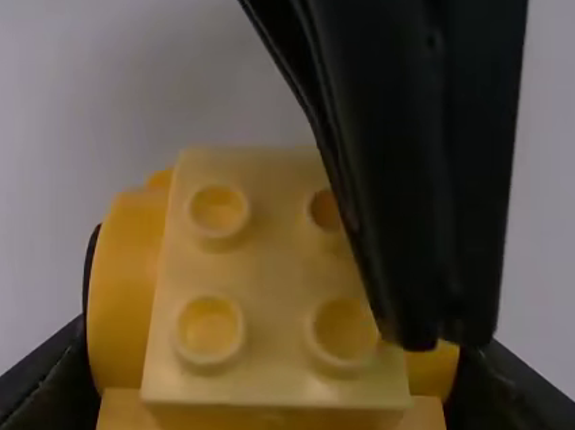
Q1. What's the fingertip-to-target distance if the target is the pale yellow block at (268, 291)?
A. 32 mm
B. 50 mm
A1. A

